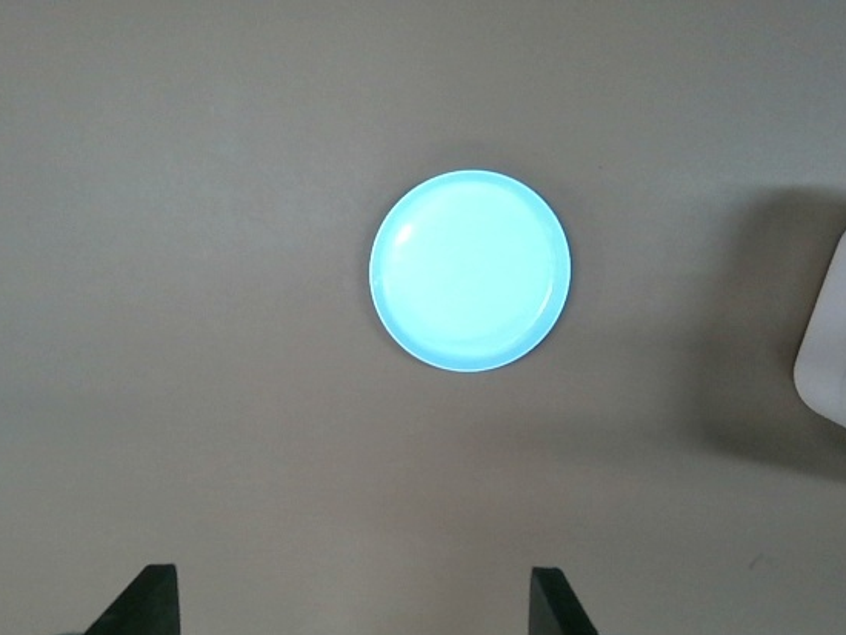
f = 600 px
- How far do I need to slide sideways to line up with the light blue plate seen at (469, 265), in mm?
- 84 millimeters to the right or so.
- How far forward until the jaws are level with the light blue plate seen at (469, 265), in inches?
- Approx. 16.4 inches.
